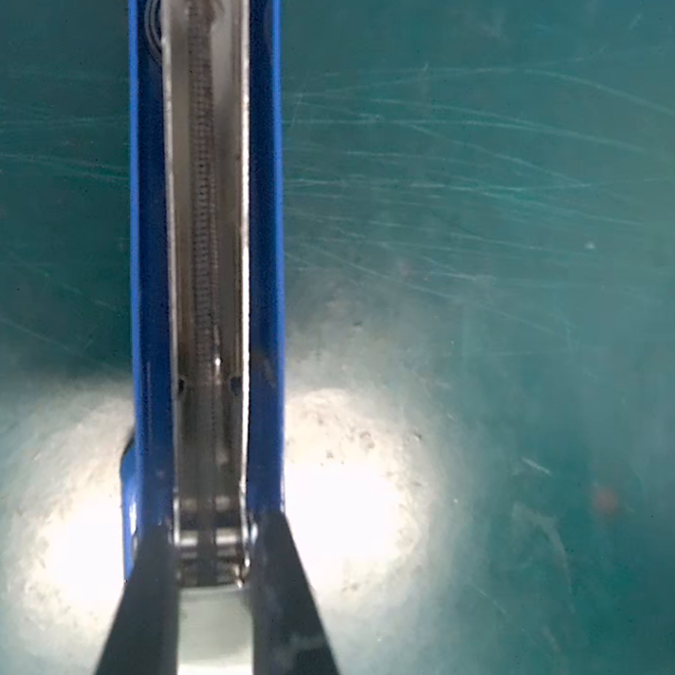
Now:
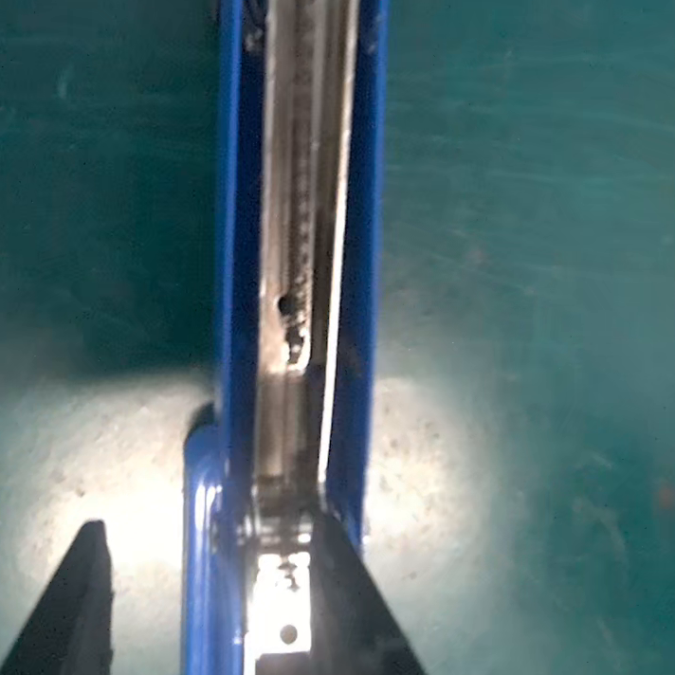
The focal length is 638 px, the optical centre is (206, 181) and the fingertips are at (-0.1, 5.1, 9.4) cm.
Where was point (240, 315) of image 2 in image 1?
[150, 335]
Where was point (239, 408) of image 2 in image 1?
[155, 426]
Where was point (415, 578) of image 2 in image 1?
[357, 590]
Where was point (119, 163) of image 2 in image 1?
[46, 185]
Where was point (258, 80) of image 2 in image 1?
[158, 103]
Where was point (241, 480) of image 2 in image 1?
[161, 495]
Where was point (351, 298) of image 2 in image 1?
[260, 313]
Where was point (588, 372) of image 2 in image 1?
[519, 378]
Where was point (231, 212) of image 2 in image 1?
[135, 233]
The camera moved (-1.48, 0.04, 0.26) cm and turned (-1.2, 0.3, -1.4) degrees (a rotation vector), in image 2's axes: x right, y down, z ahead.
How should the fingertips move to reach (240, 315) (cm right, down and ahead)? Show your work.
Match in image 1: (150, 335)
Lens distortion: small
With the camera's turn undone = (150, 335) rotated by (1.2, -0.3, 1.4) degrees = (143, 320)
Shift in x = 143 - 240 = -97 px
Pixels from centre = 143 - 206 = -63 px
Depth = (focal length * move right - pixels from centre * move ahead) / shift = (638 * (-1.48) - (-63) * 0.26) / (-97) = (-944.24 - (-16.38)) / (-97) = -927.86 / (-97) = 9.6 cm
Right of the camera = (x - centre x) * depth / focal length = (240 - 206) * 9.6 / 638 = 0.5 cm
Down from the camera = (y - centre y) * depth / focal length = (315 - 181) * 9.6 / 638 = 2.0 cm
Offset = (right, down, depth) - fingertips = (0.5, 2.0, 9.6) - (-0.1, 5.1, 9.4) = (0.6, -3.1, 0.2) cm
Would the fingertips close on that exact spot? no
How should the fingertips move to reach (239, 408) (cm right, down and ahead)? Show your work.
Match in image 1: (155, 426)
Lens distortion: small
With the camera's turn undone = (155, 426) rotated by (1.2, -0.3, 1.4) degrees = (146, 410)
Shift in x = 146 - 239 = -93 px
Pixels from centre = 146 - 206 = -60 px
Depth = (focal length * move right - pixels from centre * move ahead) / shift = (638 * (-1.48) - (-60) * 0.26) / (-93) = (-944.24 - (-15.6)) / (-93) = -928.64 / (-93) = 10.0 cm
Right of the camera: about 0.5 cm
Down from the camera: about 3.3 cm
Offset = (right, down, depth) - fingertips = (0.5, 3.3, 10.0) - (-0.1, 5.1, 9.4) = (0.6, -1.8, 0.6) cm
Would the fingertips close on that exact spot? maybe
